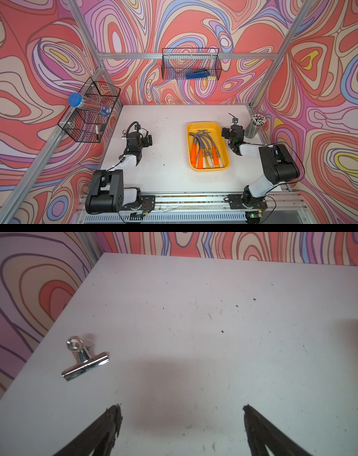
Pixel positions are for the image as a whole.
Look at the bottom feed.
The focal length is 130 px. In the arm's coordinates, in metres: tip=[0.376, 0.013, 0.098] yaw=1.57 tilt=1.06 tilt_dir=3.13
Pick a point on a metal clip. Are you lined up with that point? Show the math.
Metal clip: pixel (84, 360)
Going straight down, the gripper lands at: (177, 421)
Gap right in the picture: about -0.146 m
Gap up in the picture: about 0.076 m
Picture right, in the arm's axes = (cos(yaw), sin(yaw)) = (cos(1.57), sin(1.57)) = (0.001, 1.000)
Picture up, in the arm's axes = (-sin(yaw), cos(yaw)) = (-1.000, 0.001)
Move = gap right * picture right + gap up * picture up = -0.146 * (0.001, 1.000) + 0.076 * (-1.000, 0.001) = (-0.076, -0.146) m
New position = tip + move = (0.376, 0.013) + (-0.076, -0.146) = (0.300, -0.133) m
Distance to move = sqrt((-0.076)^2 + (-0.146)^2) = 0.165 m
Lined up (within 0.02 m)? 0.165 >= 0.02, so no
